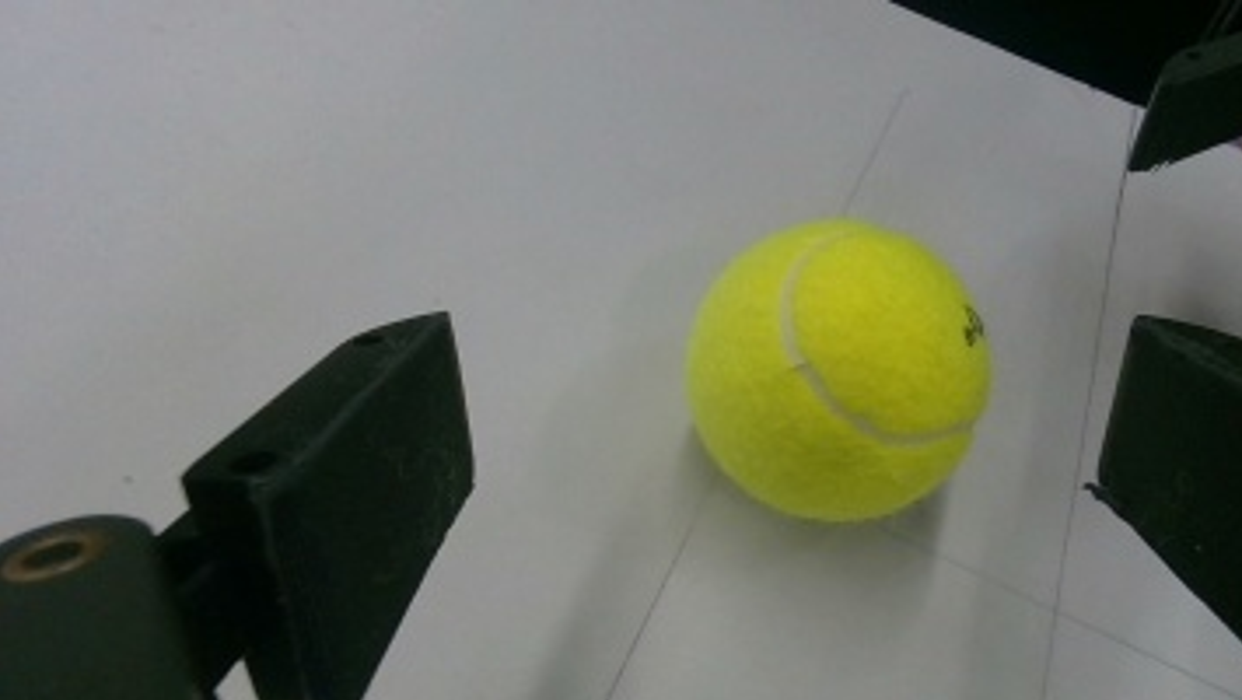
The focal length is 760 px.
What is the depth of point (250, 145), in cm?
21.4
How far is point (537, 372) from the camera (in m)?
0.20
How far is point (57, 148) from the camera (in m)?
0.20
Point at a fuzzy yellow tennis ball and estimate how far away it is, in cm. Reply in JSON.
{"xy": [837, 355], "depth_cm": 14.3}
